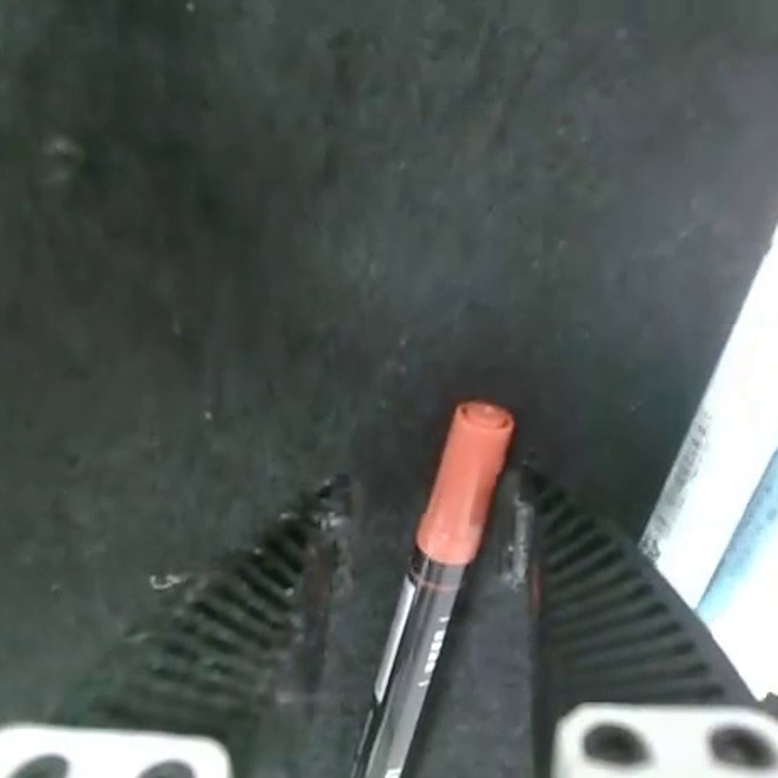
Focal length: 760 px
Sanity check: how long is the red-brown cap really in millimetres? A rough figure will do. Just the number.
29

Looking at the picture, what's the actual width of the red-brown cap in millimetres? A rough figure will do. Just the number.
10

